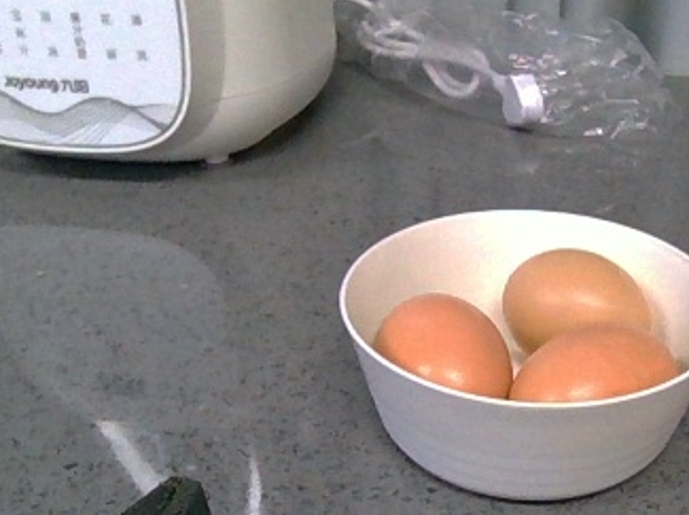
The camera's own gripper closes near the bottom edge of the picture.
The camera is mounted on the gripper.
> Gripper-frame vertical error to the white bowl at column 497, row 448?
7.5 cm down
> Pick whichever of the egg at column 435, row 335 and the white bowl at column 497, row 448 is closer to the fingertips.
white bowl
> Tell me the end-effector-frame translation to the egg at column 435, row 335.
1.8 cm left, 6.1 cm down, 13.8 cm forward
